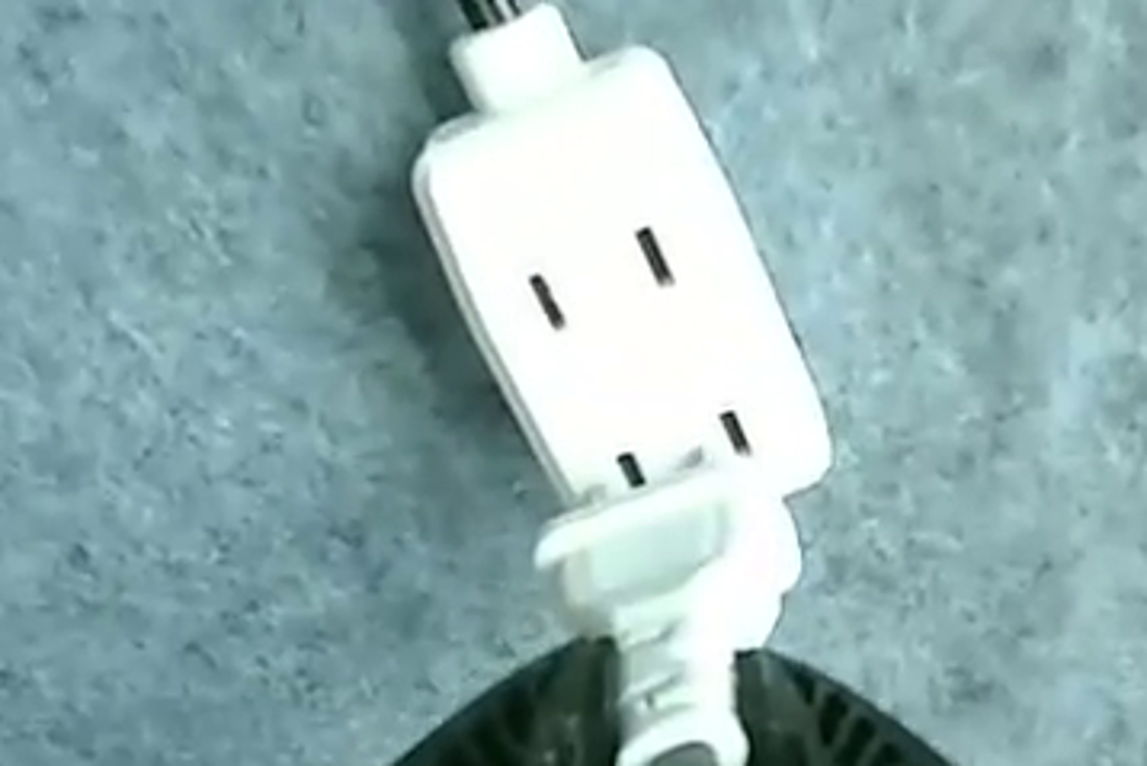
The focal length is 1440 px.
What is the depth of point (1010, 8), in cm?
15.4
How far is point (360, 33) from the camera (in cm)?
15.3
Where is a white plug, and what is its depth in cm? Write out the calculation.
Pixel: (603, 270)
Opposite edges: (471, 332), (742, 217)
Apparent span = sqrt((742 - 471)^2 + (332 - 217)^2) = 294 px
Actual span ≈ 3.0 cm
Depth = focal length * actual span / apparent span = 1440 * 3.0 / 294 = 14.7 cm
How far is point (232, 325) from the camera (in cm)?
16.6
